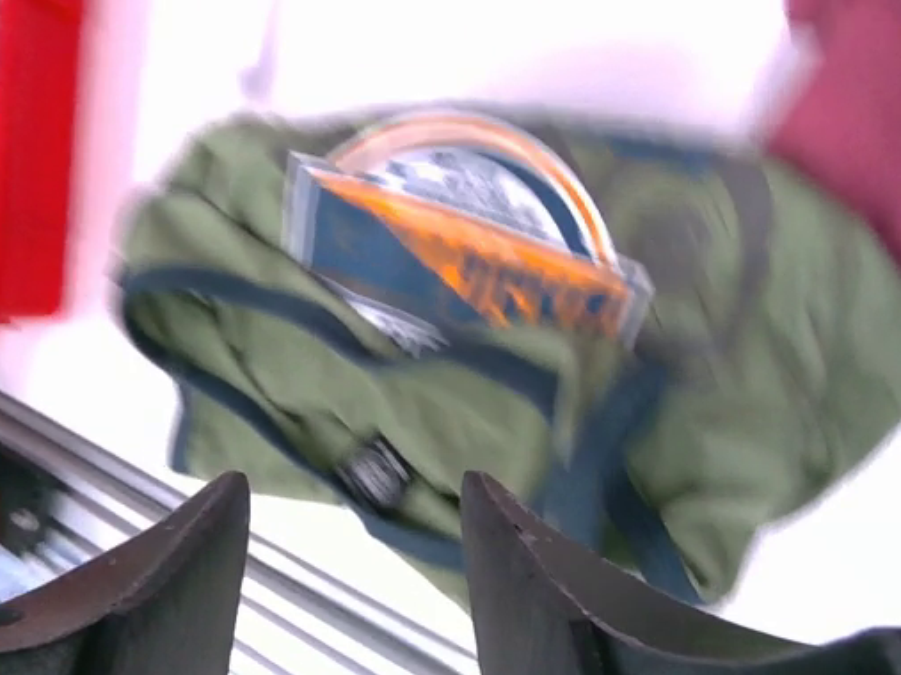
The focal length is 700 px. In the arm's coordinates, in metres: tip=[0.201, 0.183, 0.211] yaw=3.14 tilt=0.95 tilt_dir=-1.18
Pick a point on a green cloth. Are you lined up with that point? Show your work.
Green cloth: pixel (781, 313)
Where the gripper would land if lowered straight down: (537, 429)
Gap right in the picture ≈ 0.087 m
Gap up in the picture ≈ 0.046 m
Picture right, in the arm's axes = (cos(yaw), sin(yaw)) = (cos(3.14), sin(3.14)) = (-1.000, 0.002)
Picture up, in the arm's axes = (-sin(yaw), cos(yaw)) = (-0.002, -1.000)
Move = gap right · picture right + gap up · picture up = 0.087 · (-1.000, 0.002) + 0.046 · (-0.002, -1.000) = (-0.087, -0.046) m
New position = tip + move = (0.201, 0.183) + (-0.087, -0.046) = (0.114, 0.137) m
Distance to move = √((-0.087)² + (-0.046)²) = 0.098 m
Lined up (within 0.02 m)? 0.098 ≥ 0.02, so no
